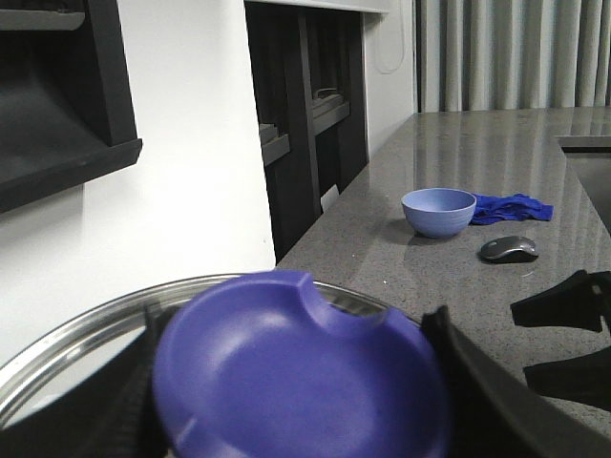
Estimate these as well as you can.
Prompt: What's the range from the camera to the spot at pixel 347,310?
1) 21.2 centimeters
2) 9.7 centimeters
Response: 1) 21.2 centimeters

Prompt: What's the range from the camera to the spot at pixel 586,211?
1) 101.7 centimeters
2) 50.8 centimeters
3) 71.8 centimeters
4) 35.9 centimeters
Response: 1) 101.7 centimeters

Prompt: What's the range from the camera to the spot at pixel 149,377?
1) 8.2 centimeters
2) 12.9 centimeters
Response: 1) 8.2 centimeters

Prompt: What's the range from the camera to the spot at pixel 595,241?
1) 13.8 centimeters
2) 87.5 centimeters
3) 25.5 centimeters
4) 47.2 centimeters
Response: 2) 87.5 centimeters

